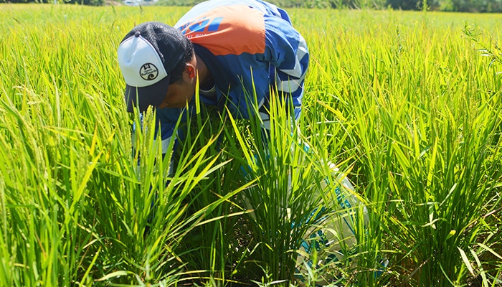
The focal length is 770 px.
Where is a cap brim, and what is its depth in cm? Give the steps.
Pixel: (146, 95)
Opposite edges: (125, 102), (168, 86)
Apparent size = sqrt((168 - 125)**2 + (102 - 86)**2) = 46 px
Physical size ~ 12.2 cm
Depth = focal length * physical size / apparent size = 770 * 12.2 / 46 = 204.2 cm
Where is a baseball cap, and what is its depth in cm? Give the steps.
Pixel: (149, 62)
Opposite edges: (131, 112), (161, 23)
Apparent size = sqrt((161 - 131)**2 + (112 - 23)**2) = 94 px
Physical size ~ 24.6 cm
Depth = focal length * physical size / apparent size = 770 * 24.6 / 94 = 201.5 cm
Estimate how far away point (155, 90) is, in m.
2.02
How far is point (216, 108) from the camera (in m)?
2.24
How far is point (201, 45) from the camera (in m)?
2.17
